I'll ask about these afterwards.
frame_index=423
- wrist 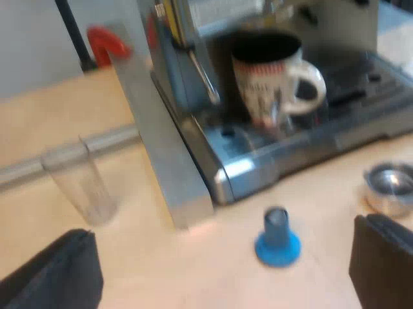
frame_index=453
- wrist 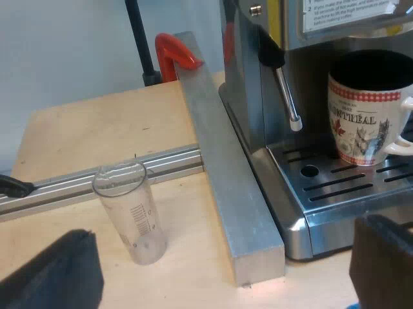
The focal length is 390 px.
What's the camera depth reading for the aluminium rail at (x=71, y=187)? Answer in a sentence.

Along the camera's viewing axis, the aluminium rail at (x=71, y=187) is 0.503 m out.

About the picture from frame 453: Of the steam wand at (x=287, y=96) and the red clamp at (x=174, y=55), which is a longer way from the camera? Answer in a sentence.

For the steam wand at (x=287, y=96) versus the red clamp at (x=174, y=55), the deeper object is the red clamp.

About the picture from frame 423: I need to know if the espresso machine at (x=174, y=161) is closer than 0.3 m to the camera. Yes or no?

No

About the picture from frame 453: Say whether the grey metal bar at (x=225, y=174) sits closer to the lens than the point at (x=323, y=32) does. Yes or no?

No

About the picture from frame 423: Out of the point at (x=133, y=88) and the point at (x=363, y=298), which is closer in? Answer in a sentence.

From the camera's viewpoint, the closer of the point at (x=133, y=88) and the point at (x=363, y=298) is the point at (x=363, y=298).

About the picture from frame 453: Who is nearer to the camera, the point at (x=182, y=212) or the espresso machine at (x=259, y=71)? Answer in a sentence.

Between the espresso machine at (x=259, y=71) and the point at (x=182, y=212), the nearer to the camera turns out to be the espresso machine at (x=259, y=71).

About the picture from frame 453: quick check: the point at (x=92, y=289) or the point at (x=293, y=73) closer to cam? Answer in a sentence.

Between the point at (x=92, y=289) and the point at (x=293, y=73), the lens is nearest to the point at (x=92, y=289).

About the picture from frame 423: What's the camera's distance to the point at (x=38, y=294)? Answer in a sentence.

The distance from the camera to the point at (x=38, y=294) is 0.090 m.

